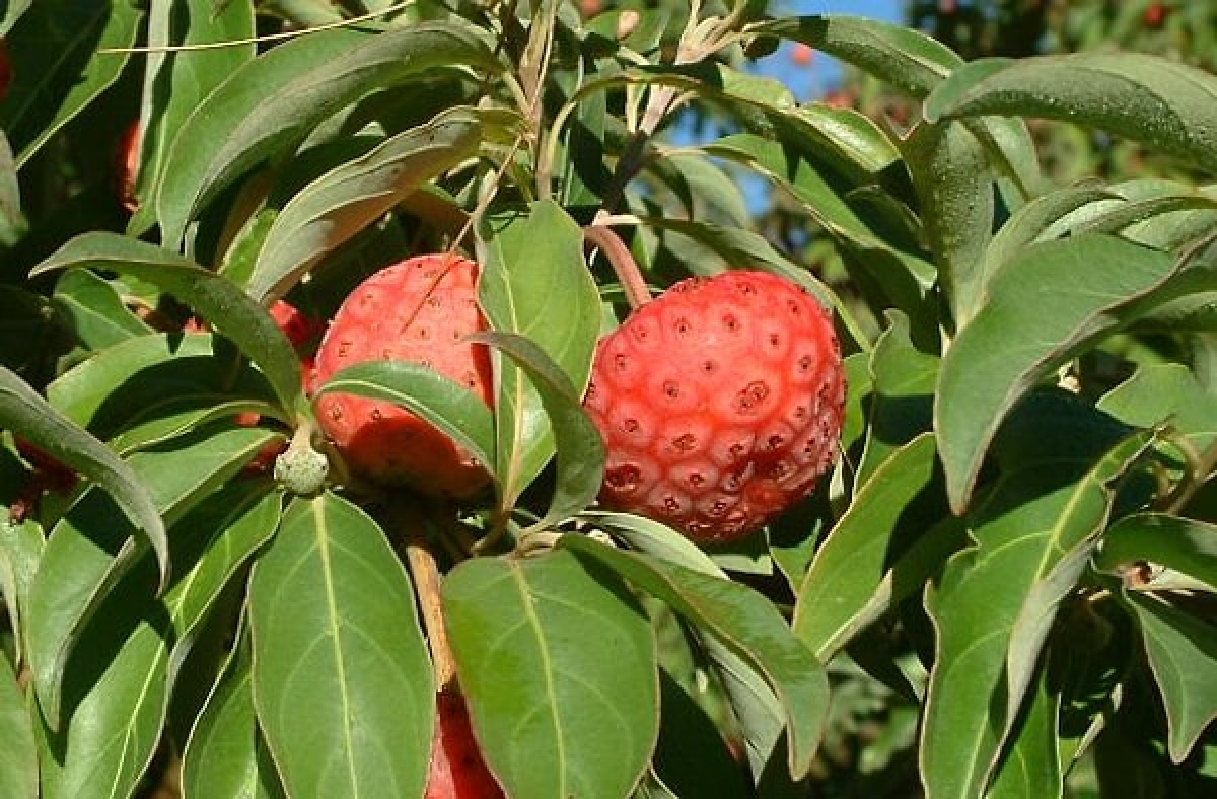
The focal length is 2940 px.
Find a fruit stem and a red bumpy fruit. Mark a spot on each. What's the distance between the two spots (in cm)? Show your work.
Fruit stem: pixel (431, 601), depth ≈ 34.5 cm
Red bumpy fruit: pixel (719, 404), depth ≈ 35.1 cm
Offset in the image plane ≈ 4.1 cm
Depth offset = 35.1 - 34.5 = 0.6 cm
Straight-line distance = sqrt(offset in the image plane^2 + depth offset^2) = sqrt(4.1^2 + 0.6^2) = 4.1 cm
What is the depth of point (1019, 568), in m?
0.332
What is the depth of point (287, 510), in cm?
34.6
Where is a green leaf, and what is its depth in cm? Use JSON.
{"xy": [282, 108], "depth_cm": 34.4}
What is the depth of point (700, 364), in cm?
34.9
